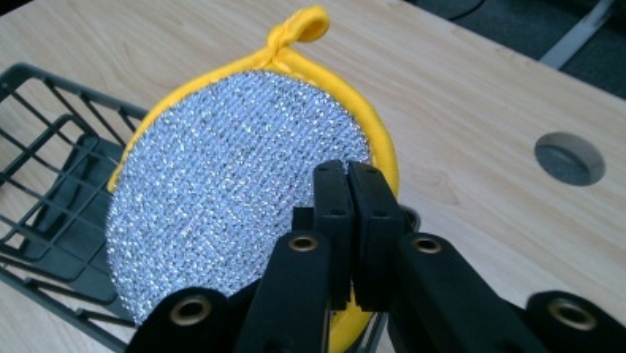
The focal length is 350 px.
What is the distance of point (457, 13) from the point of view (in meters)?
1.33

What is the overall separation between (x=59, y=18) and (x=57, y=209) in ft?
0.91

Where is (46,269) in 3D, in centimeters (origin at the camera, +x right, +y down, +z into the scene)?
(-17.4, 6.1, 22.5)

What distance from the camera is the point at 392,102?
0.30 m

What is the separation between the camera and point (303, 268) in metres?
0.07

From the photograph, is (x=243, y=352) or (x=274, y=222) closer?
(x=243, y=352)

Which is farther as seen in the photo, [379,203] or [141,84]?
[141,84]

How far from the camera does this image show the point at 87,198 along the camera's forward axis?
0.23 meters

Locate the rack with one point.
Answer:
(45, 185)

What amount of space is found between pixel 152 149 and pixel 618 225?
29.3 centimetres

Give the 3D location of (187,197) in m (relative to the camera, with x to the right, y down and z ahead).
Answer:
(-0.050, 0.008, 0.137)

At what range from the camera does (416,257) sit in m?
0.07

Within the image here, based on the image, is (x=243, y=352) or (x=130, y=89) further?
(x=130, y=89)

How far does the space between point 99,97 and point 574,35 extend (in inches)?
59.24

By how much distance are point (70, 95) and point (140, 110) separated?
0.684ft

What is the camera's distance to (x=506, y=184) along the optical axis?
25.2cm

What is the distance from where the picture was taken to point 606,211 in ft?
0.78

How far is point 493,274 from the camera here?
220 mm
